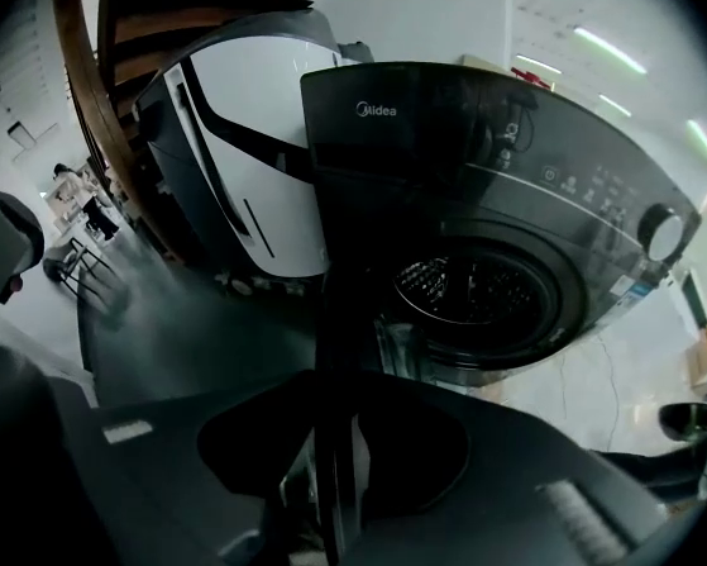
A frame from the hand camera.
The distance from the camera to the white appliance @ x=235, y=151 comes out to 37 cm.
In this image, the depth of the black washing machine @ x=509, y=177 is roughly 15 cm.
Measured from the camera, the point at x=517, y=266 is 22 cm away.
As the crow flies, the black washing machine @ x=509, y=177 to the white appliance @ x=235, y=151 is 55 cm.
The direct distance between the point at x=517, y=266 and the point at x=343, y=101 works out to 30 cm.
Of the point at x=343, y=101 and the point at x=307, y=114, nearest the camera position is the point at x=343, y=101.
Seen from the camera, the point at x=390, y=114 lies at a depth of 16 cm.
